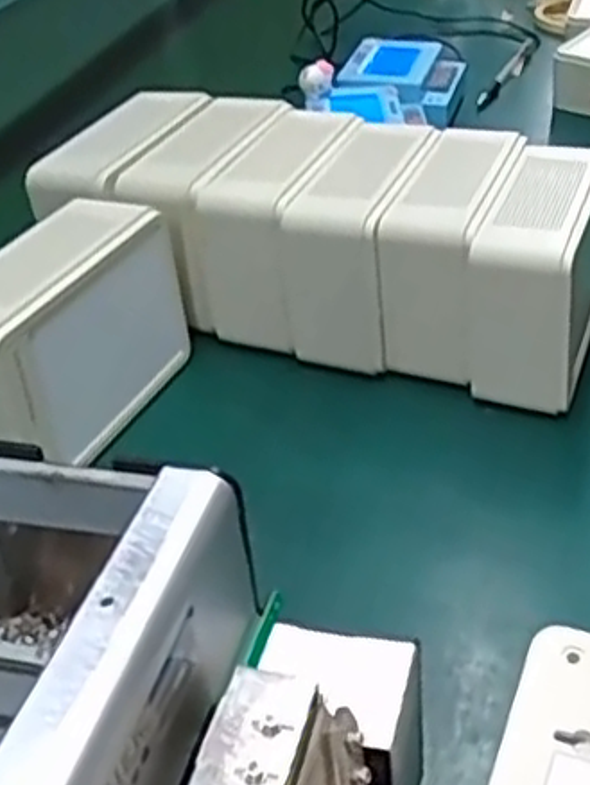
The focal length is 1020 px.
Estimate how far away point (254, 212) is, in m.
0.61
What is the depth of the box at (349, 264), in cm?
62.6
